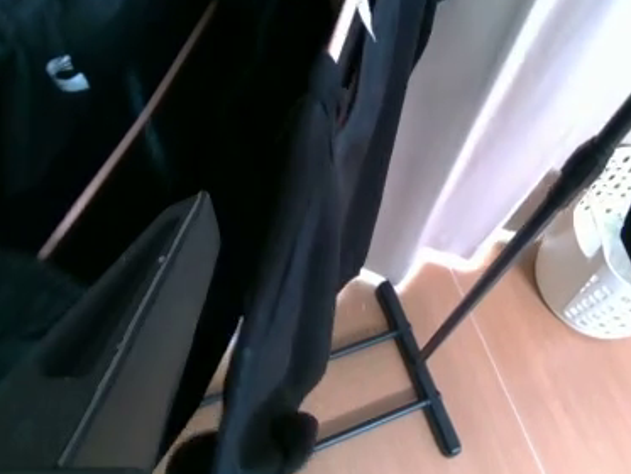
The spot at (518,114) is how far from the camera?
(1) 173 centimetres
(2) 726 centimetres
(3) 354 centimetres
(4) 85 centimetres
(4) 85 centimetres

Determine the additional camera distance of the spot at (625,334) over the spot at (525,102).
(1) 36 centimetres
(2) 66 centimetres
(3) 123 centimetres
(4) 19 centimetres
(1) 36 centimetres

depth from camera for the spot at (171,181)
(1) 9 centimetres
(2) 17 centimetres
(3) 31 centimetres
(3) 31 centimetres

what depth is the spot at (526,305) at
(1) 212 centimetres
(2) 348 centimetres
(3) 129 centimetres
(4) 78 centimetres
(3) 129 centimetres

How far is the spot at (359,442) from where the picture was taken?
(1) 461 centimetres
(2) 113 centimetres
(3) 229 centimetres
(2) 113 centimetres

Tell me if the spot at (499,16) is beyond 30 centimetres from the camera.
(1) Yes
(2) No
(1) Yes

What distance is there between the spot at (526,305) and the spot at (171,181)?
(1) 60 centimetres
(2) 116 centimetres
(2) 116 centimetres

